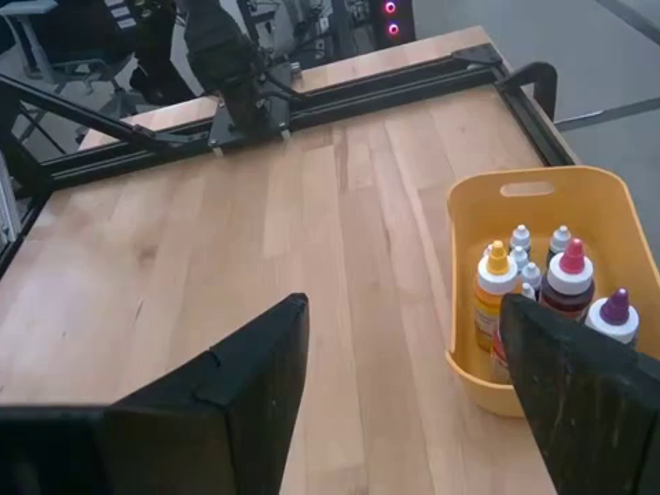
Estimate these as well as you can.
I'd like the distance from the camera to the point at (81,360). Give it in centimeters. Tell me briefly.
Around 48.3 cm.
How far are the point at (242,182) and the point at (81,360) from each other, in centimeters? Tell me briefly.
It comes to 29.6 cm.
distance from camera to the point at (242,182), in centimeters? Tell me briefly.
About 63.6 cm.
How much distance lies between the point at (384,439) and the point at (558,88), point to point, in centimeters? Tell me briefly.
Roughly 231.9 cm.
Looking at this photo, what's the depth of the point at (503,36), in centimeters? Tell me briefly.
Looks like 267.8 cm.
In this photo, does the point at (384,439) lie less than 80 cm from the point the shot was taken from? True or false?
True
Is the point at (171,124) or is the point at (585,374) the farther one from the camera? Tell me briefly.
The point at (171,124), by depth.
